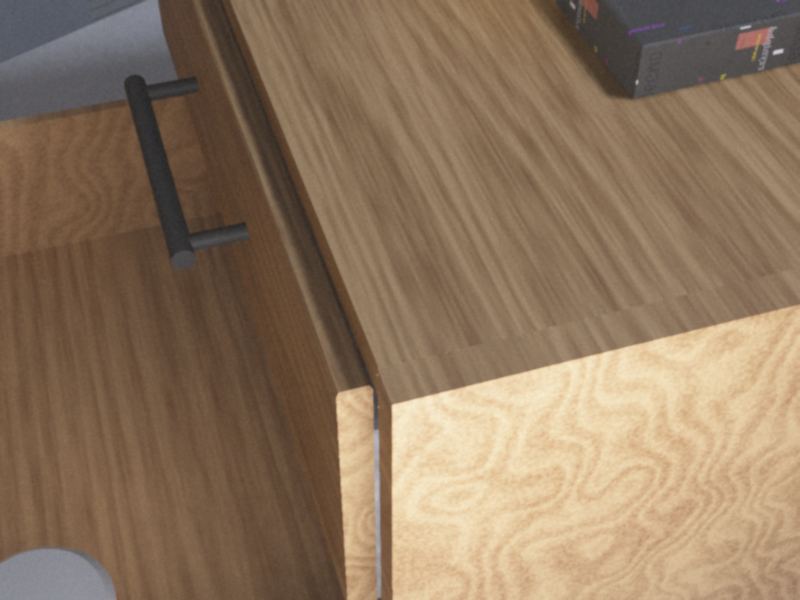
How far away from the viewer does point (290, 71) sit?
1.527 feet

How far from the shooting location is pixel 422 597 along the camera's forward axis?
43.4cm

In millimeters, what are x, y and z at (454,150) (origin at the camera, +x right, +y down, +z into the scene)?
(20, -54, 432)

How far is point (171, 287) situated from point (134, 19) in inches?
14.29

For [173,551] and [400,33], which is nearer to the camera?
[400,33]

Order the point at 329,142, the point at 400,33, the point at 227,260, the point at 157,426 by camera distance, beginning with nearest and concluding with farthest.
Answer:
the point at 329,142 < the point at 400,33 < the point at 157,426 < the point at 227,260

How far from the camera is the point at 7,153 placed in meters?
0.764

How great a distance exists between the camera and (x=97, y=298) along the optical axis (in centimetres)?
79.3

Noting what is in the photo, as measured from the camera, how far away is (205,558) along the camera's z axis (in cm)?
65.5

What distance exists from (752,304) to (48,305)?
537mm

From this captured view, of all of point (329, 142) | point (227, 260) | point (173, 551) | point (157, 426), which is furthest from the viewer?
point (227, 260)

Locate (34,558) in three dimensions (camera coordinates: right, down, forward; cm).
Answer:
(-15.8, 11.2, 51.5)

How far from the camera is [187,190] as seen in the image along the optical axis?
32.67 inches

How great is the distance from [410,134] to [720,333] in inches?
5.36

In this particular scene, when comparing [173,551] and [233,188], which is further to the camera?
[173,551]

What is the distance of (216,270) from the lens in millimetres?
812

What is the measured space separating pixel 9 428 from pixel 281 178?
0.354 meters

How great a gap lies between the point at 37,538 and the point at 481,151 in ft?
1.240

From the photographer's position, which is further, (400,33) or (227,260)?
(227,260)

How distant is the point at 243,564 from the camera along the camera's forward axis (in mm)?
653

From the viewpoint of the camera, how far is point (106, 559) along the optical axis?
655 mm

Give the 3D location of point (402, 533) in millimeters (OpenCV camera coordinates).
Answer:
(1, 78, 400)

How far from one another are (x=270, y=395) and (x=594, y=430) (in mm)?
373
